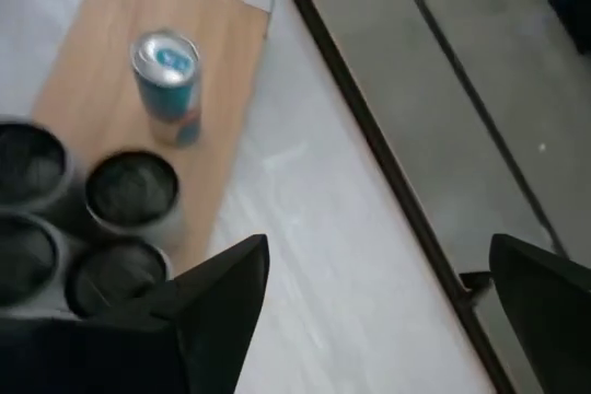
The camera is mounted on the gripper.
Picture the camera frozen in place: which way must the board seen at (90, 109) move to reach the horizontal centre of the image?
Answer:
right
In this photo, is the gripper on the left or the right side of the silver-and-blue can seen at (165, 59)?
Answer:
right
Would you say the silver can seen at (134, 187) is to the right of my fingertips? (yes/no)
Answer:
no
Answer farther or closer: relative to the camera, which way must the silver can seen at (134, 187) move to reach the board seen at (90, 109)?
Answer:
farther
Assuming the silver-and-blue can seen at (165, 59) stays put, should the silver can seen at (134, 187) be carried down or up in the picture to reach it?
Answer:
up
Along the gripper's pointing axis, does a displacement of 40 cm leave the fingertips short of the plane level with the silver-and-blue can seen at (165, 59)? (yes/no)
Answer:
no
